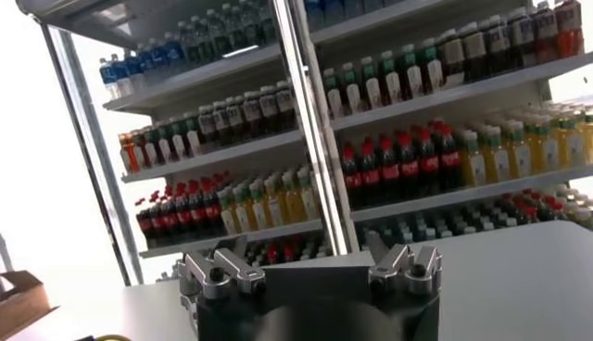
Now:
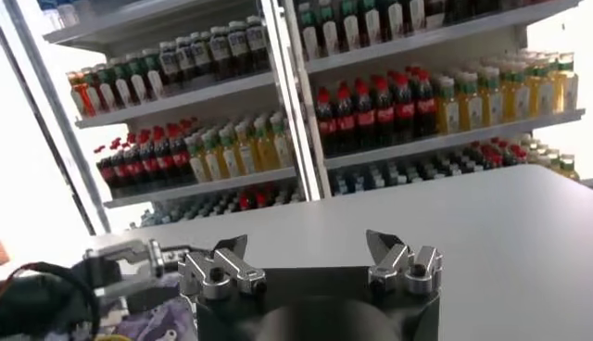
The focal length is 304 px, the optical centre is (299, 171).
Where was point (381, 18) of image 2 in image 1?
[401, 80]
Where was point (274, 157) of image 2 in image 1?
[301, 210]
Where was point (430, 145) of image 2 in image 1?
[458, 198]
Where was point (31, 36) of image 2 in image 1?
[92, 105]
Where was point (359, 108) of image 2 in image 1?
[384, 162]
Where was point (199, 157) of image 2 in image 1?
[230, 210]
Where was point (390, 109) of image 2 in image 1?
[414, 163]
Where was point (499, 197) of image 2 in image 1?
[528, 254]
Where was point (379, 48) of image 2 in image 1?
[401, 106]
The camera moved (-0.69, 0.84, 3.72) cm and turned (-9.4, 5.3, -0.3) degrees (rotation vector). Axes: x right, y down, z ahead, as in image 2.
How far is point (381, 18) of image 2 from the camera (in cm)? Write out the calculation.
Match in image 1: (401, 80)
Lens distortion: small
With the camera's turn undone = (401, 80) rotated by (9.4, -5.3, 0.3) degrees = (377, 26)
Shift in y = 26 - 18 = 8 px, too small to triangulate
Estimated depth ≈ 105.4 cm
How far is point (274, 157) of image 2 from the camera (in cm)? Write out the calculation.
Match in image 1: (301, 210)
Lens distortion: small
With the camera's turn undone = (301, 210) rotated by (9.4, -5.3, 0.3) degrees = (273, 160)
Shift in y = 160 - 157 = 3 px, too small to triangulate
Estimated depth ≈ 119.8 cm
